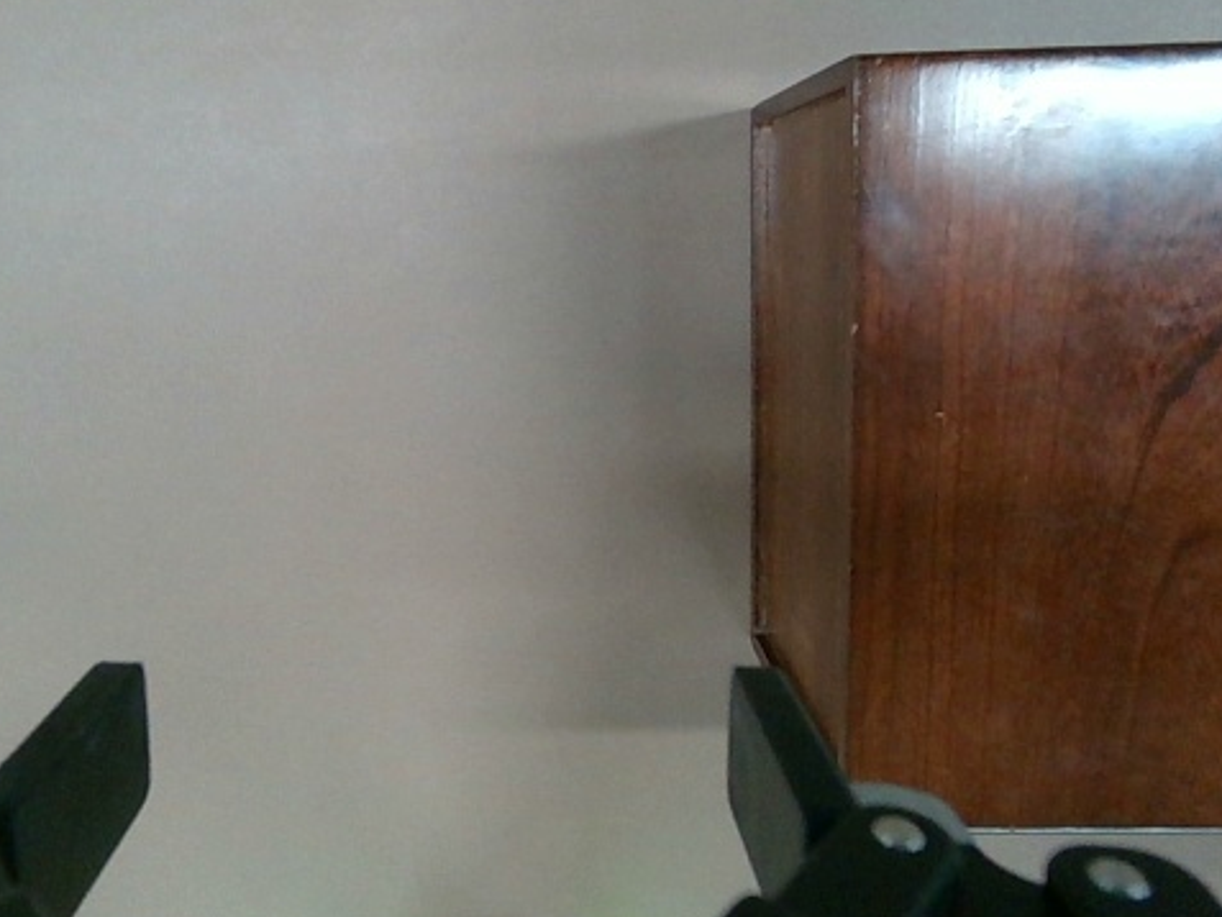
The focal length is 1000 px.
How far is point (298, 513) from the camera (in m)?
0.658
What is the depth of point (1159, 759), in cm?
44.0
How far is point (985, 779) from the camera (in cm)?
44.5
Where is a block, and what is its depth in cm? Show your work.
Position in the image: (1036, 257)
Edges: (1032, 52), (1032, 826)
Span in the image = 826 - 52 = 774 px
Actual span ≈ 34.2 cm
Distance = focal length · actual span / span in the image = 1000 · 34.2 / 774 = 44.2 cm
